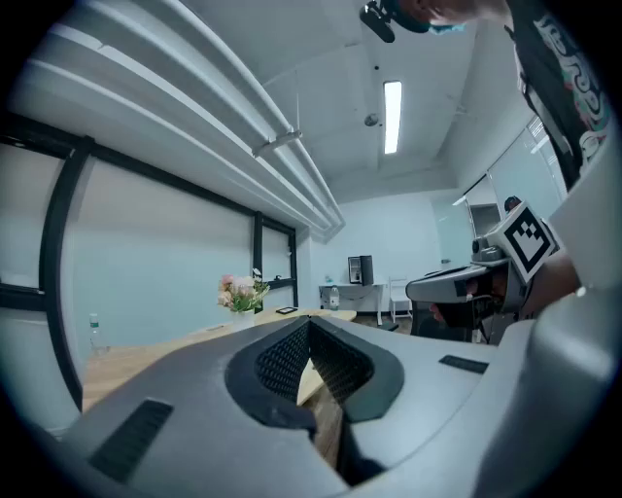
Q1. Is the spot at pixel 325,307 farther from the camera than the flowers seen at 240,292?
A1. yes

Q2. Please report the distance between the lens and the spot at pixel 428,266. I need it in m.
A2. That's 2.430 metres.

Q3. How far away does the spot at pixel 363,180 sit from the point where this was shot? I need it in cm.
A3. Its depth is about 317.4 centimetres.

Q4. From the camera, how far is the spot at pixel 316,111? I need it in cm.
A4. Around 174.0 centimetres.

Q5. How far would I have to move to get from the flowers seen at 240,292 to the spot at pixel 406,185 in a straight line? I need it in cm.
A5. Somewhere around 367.1 centimetres.

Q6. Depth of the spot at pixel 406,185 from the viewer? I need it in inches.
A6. The depth is 109.4 inches.

